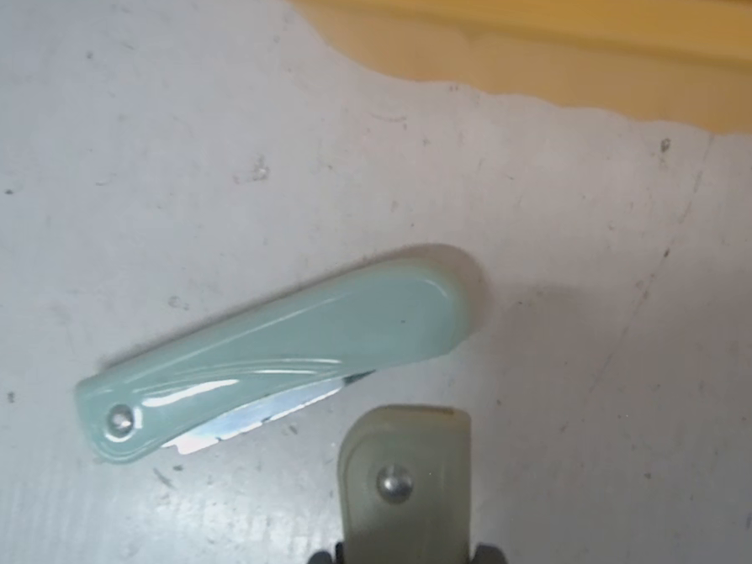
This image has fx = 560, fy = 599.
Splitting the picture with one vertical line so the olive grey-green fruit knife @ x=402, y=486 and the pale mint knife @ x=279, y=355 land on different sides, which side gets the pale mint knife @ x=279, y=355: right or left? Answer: left
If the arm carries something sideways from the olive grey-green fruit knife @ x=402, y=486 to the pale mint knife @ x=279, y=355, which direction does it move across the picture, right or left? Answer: left
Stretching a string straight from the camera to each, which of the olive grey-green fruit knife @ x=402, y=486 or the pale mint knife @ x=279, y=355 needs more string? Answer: the pale mint knife
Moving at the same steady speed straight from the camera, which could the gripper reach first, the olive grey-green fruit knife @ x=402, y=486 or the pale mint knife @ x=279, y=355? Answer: the olive grey-green fruit knife
